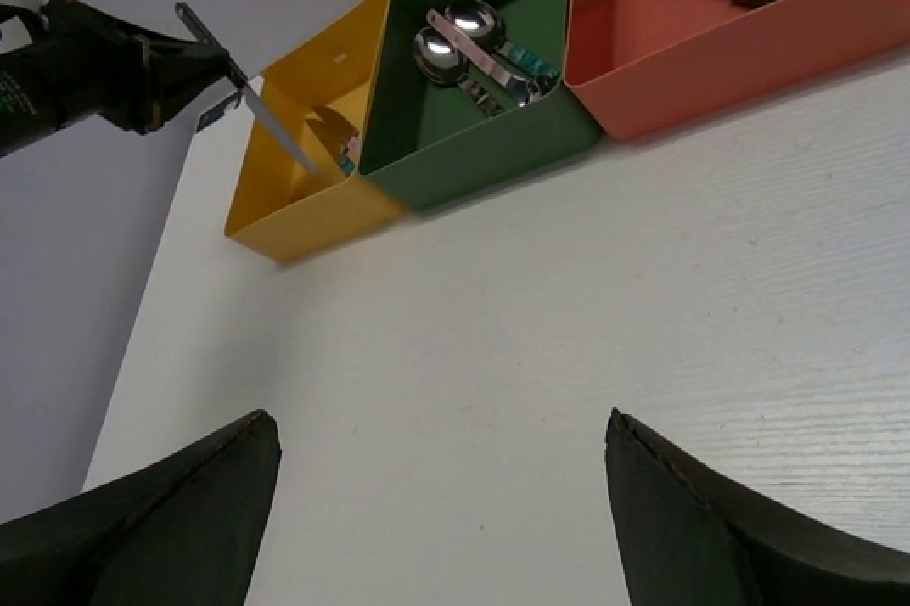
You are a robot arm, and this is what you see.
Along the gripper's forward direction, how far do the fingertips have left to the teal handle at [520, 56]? 412 mm in the pointing direction.
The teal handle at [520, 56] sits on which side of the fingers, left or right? Right.
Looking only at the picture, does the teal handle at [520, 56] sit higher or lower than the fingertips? In the picture, the teal handle at [520, 56] appears higher than the fingertips.
